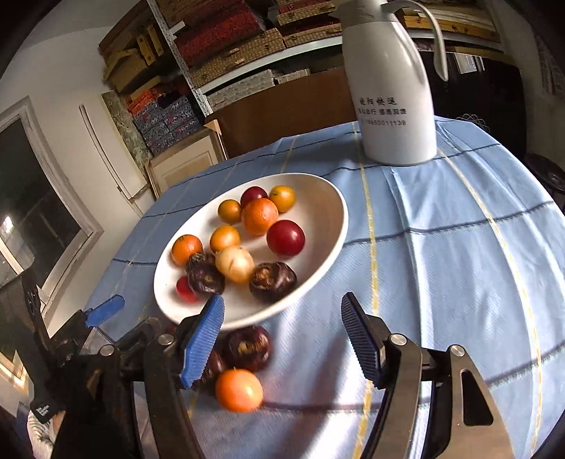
Query: Does the camera see pixel 471,251 from a shorter distance than pixel 360,63? True or false?
Result: True
Query: Which of these is closer to the viewer: pixel 248,75 or pixel 116,328? Answer in a sentence.
Result: Between pixel 248,75 and pixel 116,328, the lens is nearest to pixel 116,328.
Query: closest to cam between pixel 269,125 and pixel 169,139? Answer in a sentence.
Result: Between pixel 169,139 and pixel 269,125, the nearer to the camera turns out to be pixel 269,125.
Query: Guess how far pixel 167,322 is from the lens. Answer in a sentence.
Result: The depth at pixel 167,322 is 23.1 cm.
